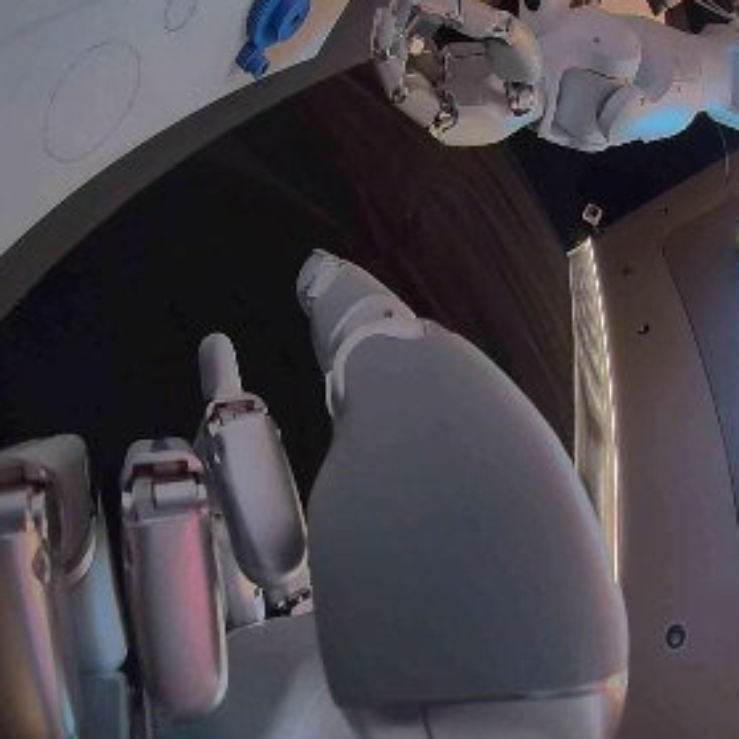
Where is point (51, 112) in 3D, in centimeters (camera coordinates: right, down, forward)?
(-14.9, -10.6, 11.3)

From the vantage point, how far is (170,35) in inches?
6.08

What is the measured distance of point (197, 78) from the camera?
0.210 metres

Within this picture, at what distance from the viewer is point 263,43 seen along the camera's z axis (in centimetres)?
22.5

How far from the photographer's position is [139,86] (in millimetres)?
163

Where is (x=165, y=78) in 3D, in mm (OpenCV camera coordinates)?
(-126, -155, 179)

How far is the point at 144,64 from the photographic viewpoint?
6.03 inches

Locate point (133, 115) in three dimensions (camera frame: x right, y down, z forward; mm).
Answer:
(-146, -136, 177)

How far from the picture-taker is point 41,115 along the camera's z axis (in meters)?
0.108

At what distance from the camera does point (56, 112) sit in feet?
0.383

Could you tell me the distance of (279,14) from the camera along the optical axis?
208mm

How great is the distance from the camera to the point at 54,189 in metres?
0.150
